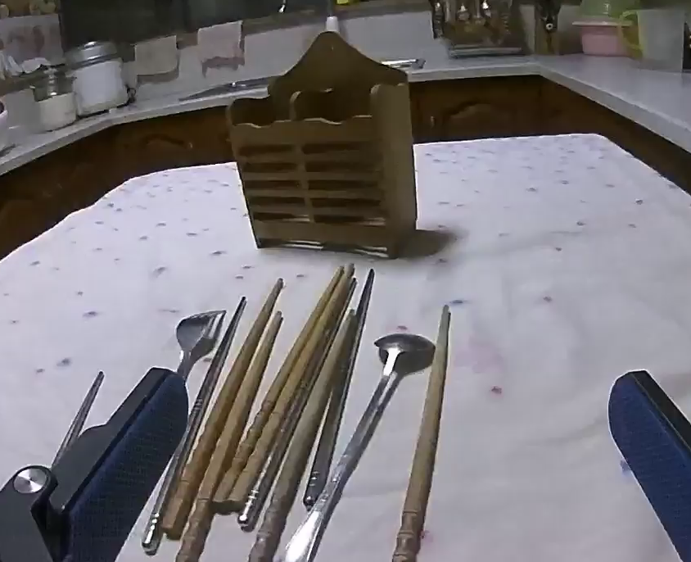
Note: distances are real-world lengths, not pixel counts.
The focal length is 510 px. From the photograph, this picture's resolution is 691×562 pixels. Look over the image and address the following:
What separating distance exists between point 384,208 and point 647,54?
1.026 meters

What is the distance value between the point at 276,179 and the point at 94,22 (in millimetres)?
2340

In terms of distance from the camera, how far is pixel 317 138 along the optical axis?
15.10 inches

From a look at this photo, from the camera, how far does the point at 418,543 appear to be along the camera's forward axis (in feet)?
0.571

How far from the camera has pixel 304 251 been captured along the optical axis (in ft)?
1.440

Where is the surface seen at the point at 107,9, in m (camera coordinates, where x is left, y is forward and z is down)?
(1.207, 2.015, -1.275)

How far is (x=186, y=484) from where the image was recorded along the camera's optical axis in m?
0.216

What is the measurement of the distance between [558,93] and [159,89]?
1.656m

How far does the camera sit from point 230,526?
194mm

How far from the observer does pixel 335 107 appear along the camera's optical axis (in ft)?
1.382

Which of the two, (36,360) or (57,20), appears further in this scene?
(57,20)

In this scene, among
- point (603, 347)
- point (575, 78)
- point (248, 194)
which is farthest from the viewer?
point (575, 78)

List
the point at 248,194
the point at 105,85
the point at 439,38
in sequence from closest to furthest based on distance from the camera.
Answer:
the point at 248,194
the point at 439,38
the point at 105,85

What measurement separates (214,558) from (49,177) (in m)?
1.427

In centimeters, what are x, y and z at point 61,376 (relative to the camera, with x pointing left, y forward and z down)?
(19.6, 30.5, 7.0)

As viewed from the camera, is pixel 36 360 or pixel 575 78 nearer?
pixel 36 360

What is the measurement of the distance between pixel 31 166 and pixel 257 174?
1142 millimetres

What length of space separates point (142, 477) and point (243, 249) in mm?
387

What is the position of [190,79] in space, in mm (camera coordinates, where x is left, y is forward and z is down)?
(678, 1958, -832)

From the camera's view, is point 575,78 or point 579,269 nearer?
point 579,269

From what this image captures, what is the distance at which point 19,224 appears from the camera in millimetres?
1161

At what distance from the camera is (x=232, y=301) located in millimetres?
374

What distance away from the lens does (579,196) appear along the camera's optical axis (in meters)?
0.452
